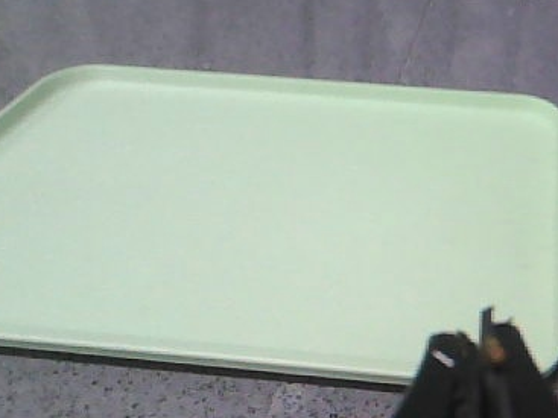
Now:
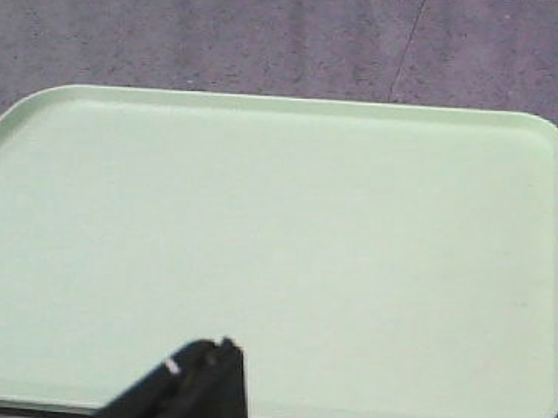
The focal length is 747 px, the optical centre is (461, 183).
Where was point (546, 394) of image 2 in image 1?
[546, 345]
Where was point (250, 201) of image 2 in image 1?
[264, 172]
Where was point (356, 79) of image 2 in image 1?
[366, 66]
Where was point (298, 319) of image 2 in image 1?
[310, 277]
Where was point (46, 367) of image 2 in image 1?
[70, 315]
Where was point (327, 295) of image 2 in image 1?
[338, 256]
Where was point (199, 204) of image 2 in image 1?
[216, 174]
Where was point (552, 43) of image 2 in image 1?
[555, 36]
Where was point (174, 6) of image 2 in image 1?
[189, 0]
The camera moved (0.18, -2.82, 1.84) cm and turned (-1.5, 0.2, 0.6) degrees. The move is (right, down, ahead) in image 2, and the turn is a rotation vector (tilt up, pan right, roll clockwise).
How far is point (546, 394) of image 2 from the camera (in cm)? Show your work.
In image 1: (546, 345)
Lens distortion: small
Corrected for the turn = (546, 345) rotated by (1.5, -0.2, -0.6) degrees = (544, 324)
Shift in y = 324 − 394 = -70 px
Pixels from centre = 324 − 183 = 141 px
Depth = (focal length × move down − pixels from centre × move ahead) / shift = (747 × (-2.82) − 141 × 1.84) / (-70) = (-2106.54 − 259.44) / (-70) = -2365.98 / (-70) = 33.8 cm
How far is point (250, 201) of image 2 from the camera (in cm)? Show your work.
In image 1: (264, 172)
Lens distortion: small
Corrected for the turn = (264, 172) rotated by (1.5, -0.2, -0.6) degrees = (261, 154)
Shift in y = 154 − 201 = -47 px
Pixels from centre = 154 − 183 = -29 px
Depth = (focal length × move down − pixels from centre × move ahead) / shift = (747 × (-2.82) − (-29) × 1.84) / (-47) = (-2106.54 − (-53.36)) / (-47) = -2053.18 / (-47) = 43.7 cm
